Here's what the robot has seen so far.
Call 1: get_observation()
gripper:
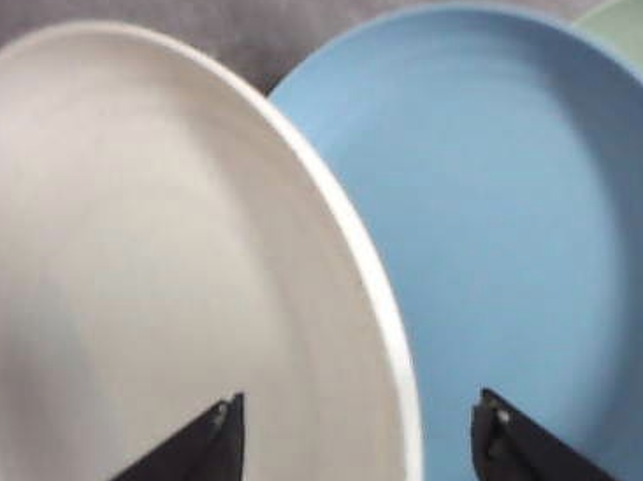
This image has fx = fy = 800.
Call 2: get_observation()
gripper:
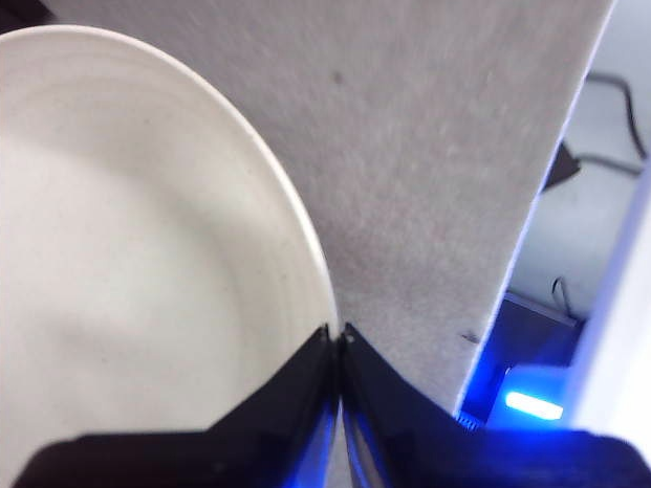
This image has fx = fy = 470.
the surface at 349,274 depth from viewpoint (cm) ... 25.1
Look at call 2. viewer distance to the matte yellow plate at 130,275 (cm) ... 18.3
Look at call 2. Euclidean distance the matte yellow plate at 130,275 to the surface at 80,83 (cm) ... 7.0
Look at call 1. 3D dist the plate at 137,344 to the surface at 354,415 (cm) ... 8.5
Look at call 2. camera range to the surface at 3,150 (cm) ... 17.8
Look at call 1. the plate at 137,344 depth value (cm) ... 23.1
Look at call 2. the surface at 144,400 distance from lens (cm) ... 18.5
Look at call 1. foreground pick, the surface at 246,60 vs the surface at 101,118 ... surface at 101,118
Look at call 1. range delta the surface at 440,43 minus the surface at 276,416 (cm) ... 8.9
